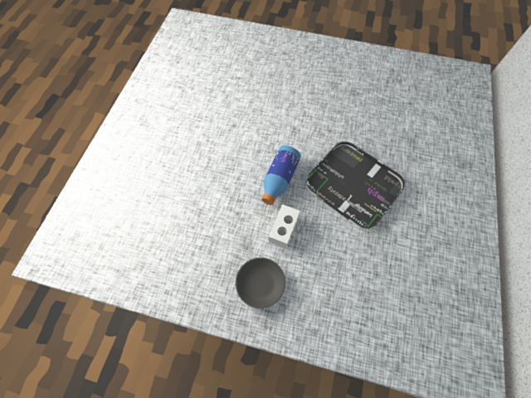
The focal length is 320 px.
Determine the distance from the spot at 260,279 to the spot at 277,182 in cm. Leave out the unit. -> 22.3
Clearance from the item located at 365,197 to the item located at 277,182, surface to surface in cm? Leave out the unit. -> 3.4
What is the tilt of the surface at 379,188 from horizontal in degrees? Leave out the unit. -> 0
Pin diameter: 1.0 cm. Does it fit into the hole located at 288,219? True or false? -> true
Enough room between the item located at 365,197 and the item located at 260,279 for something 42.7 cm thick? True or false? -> false
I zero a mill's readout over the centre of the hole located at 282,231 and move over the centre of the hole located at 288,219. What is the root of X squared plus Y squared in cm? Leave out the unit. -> 3.1
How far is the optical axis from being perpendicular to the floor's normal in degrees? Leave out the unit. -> 65
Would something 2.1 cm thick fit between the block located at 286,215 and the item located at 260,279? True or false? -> true
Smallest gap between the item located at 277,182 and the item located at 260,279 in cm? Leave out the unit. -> 12.6
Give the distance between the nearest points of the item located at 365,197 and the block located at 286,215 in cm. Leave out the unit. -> 7.2
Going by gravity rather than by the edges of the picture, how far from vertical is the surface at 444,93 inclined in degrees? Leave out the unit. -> 90
